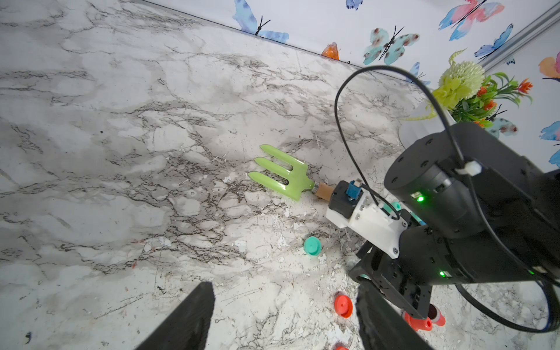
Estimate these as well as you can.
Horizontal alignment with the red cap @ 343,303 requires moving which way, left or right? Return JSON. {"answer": "right"}
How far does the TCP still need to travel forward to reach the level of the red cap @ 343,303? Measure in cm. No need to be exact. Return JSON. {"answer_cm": 11}
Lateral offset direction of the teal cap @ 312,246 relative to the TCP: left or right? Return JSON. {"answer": "right"}
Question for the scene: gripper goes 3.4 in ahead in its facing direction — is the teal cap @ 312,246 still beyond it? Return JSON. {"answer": true}
